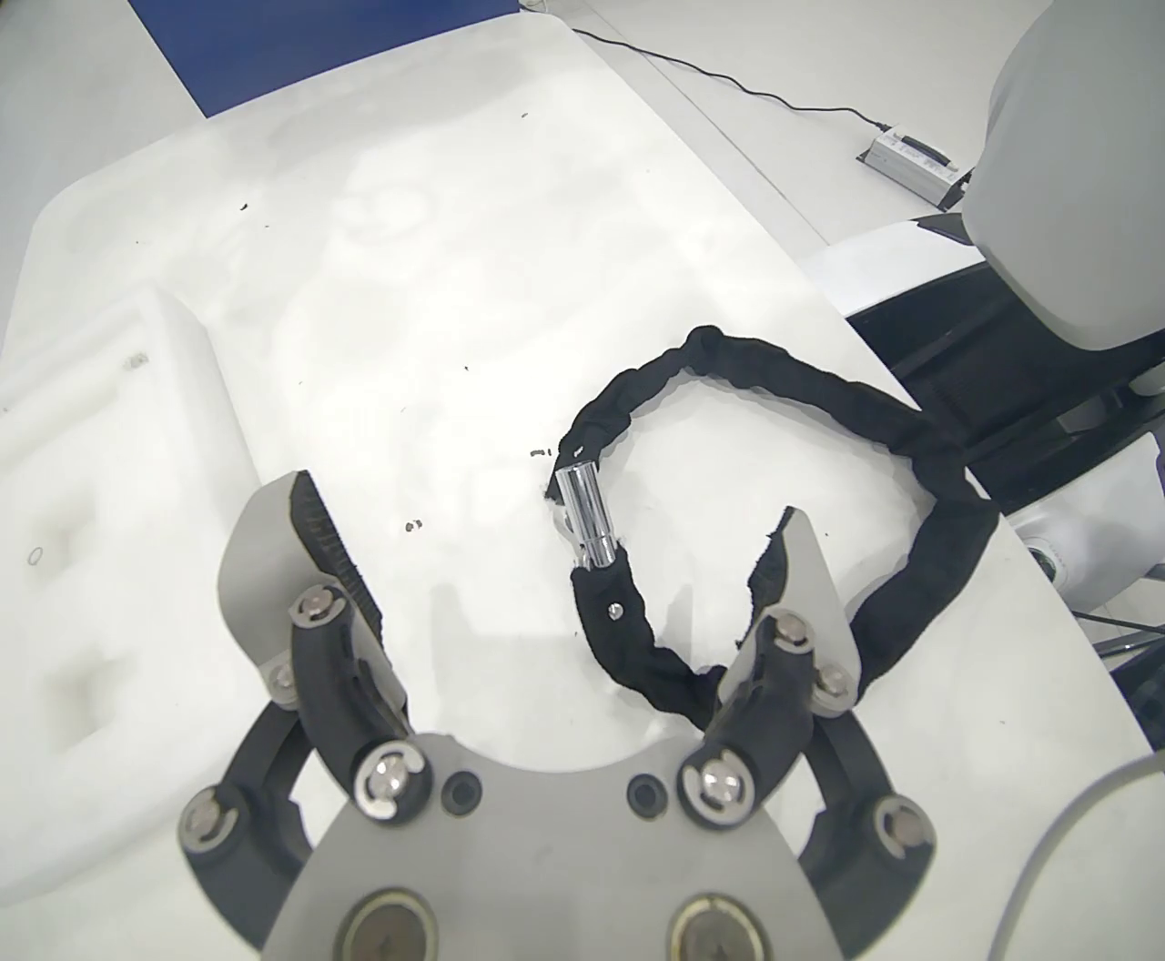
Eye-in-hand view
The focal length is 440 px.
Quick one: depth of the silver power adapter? 43 inches.
